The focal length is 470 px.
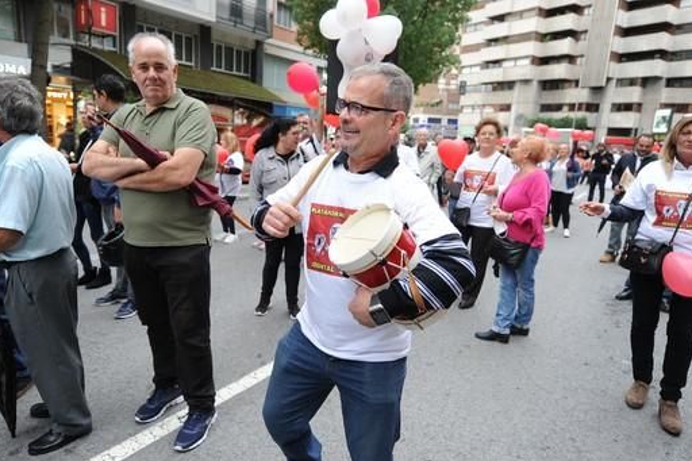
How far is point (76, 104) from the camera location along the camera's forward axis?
50.8 feet

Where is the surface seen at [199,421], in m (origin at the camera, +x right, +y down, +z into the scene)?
(-0.85, 1.10, 2.67)

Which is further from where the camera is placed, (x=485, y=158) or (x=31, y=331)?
(x=485, y=158)

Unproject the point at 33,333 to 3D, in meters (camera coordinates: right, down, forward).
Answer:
(-1.63, 0.53, 2.34)

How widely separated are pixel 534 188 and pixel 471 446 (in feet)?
7.71

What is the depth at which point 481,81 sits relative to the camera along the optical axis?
6149 cm

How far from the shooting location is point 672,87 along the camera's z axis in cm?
5057

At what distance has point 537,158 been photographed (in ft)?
13.9

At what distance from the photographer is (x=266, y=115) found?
2082cm

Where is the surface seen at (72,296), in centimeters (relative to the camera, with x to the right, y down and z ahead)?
(-152, 37, 252)

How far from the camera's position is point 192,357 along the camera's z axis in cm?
258

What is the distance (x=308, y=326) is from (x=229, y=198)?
6.10m

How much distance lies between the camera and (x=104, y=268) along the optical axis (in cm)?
505

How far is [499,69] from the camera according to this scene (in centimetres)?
5927

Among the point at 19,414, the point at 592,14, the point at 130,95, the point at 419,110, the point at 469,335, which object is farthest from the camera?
the point at 419,110

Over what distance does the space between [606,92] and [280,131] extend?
57.5m

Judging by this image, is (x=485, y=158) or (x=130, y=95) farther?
(x=130, y=95)

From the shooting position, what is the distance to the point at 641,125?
51.5 meters

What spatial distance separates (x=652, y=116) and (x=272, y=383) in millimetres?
59507

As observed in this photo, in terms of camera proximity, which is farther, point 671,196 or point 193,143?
point 671,196

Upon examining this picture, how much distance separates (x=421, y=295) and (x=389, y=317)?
117mm

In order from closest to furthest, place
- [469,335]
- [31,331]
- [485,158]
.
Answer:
[31,331] < [469,335] < [485,158]

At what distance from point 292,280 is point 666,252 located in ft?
9.94
